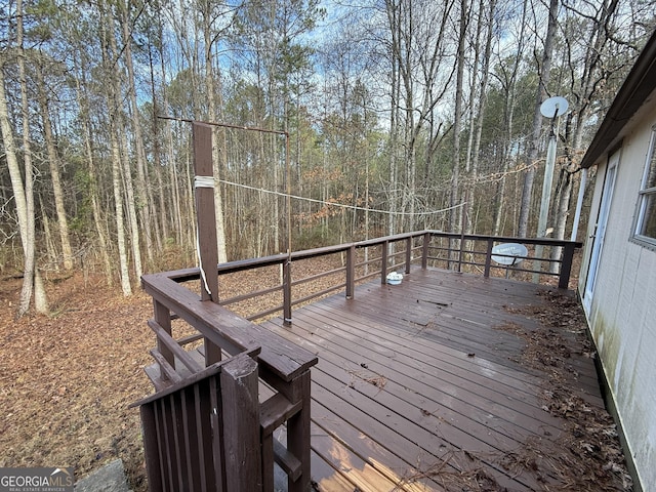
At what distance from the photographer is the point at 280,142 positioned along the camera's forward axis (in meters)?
11.3

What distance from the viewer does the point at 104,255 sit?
25.8 ft

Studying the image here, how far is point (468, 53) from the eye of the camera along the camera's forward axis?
7.46m

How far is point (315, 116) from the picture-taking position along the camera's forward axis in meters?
10.2

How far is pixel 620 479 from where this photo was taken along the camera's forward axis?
1328 mm

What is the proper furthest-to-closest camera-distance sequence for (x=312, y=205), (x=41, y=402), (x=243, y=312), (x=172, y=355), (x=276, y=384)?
(x=312, y=205), (x=243, y=312), (x=41, y=402), (x=172, y=355), (x=276, y=384)

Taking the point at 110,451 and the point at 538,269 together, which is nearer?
the point at 110,451

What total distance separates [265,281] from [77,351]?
184 inches

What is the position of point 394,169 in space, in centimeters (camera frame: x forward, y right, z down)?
(779, 189, -218)

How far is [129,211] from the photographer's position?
696 cm

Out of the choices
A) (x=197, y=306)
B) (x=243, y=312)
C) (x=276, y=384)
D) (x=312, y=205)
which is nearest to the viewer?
(x=276, y=384)

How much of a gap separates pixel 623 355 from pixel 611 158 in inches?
109

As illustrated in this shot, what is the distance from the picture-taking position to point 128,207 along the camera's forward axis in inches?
274

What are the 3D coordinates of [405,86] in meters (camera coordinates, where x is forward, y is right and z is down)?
(7.15, 2.03, -4.18)

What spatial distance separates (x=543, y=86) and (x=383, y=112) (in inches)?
143

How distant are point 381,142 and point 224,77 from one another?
597cm

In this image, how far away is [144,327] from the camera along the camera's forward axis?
5434 mm

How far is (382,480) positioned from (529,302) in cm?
342

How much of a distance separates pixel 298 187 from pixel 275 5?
5898 millimetres

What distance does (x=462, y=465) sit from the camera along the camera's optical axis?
139cm

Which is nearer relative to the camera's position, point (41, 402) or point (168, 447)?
point (168, 447)

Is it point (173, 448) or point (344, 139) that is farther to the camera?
point (344, 139)

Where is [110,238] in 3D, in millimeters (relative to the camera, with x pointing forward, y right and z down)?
(8867, -7088, -250)
